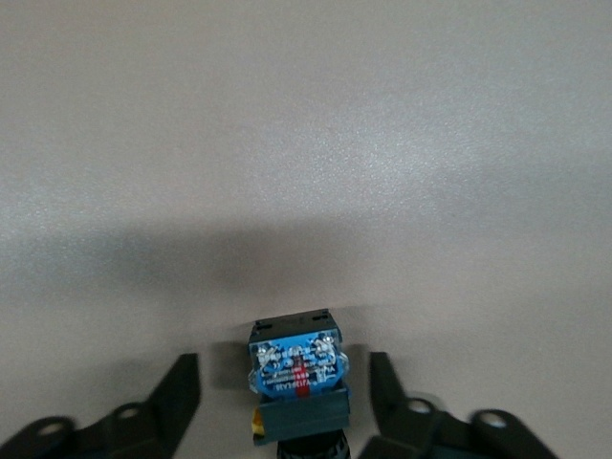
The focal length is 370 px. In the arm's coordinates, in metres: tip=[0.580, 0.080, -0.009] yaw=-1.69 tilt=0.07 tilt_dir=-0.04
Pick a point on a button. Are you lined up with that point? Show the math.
Button: at (294, 377)
Spot straight below the gripper: (284, 365)
Offset right in the picture ≈ 0.005 m
Offset up in the picture ≈ 0.008 m, ignoring height (the point only appears below the landing spot because of the viewpoint)
Picture right, in the arm's axes = (cos(yaw), sin(yaw)) = (cos(-1.69), sin(-1.69)) = (-0.119, -0.993)
Picture up, in the arm's axes = (-sin(yaw), cos(yaw)) = (0.993, -0.119)
Move = offset right * picture right + offset up * picture up = 0.005 * (-0.119, -0.993) + 0.008 * (0.993, -0.119) = (0.007, -0.006) m
Target = tip + move = (0.580, 0.080) + (0.007, -0.006) = (0.587, 0.074) m
Distance to move = sqrt(0.007^2 + (-0.006)^2) = 0.009 m
Lined up (within 0.02 m)? 0.009 < 0.02, so yes
